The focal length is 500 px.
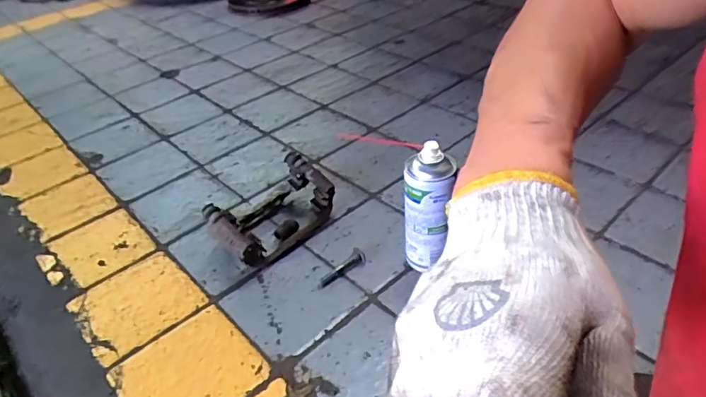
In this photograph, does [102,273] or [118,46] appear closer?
[102,273]

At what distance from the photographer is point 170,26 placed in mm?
1634

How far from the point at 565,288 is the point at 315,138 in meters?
0.818

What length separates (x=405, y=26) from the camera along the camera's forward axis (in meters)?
1.416

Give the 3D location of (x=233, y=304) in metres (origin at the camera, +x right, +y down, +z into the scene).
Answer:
(-0.161, 0.143, 0.673)

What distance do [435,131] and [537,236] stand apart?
30.31 inches

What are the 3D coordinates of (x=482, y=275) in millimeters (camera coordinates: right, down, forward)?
(55, 33, 211)

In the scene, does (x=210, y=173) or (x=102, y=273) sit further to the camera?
(x=210, y=173)

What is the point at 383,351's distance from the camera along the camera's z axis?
1.954 ft

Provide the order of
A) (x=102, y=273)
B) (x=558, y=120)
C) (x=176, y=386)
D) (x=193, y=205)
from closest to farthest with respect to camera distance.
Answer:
(x=558, y=120), (x=176, y=386), (x=102, y=273), (x=193, y=205)

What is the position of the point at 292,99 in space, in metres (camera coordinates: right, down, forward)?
(-0.138, -0.225, 1.135)

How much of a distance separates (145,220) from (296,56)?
26.76 inches

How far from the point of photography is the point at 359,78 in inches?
47.15

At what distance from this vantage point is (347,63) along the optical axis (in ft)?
4.130

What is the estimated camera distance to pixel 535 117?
28.1cm

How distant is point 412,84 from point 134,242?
0.687 meters

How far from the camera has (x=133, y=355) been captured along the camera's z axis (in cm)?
62.0

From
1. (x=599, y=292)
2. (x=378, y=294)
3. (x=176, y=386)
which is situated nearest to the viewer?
(x=599, y=292)

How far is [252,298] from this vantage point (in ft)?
2.229

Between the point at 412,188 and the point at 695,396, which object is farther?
the point at 412,188

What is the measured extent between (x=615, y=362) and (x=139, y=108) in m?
1.166

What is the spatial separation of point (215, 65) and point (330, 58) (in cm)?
32.5

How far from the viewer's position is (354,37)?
55.05 inches
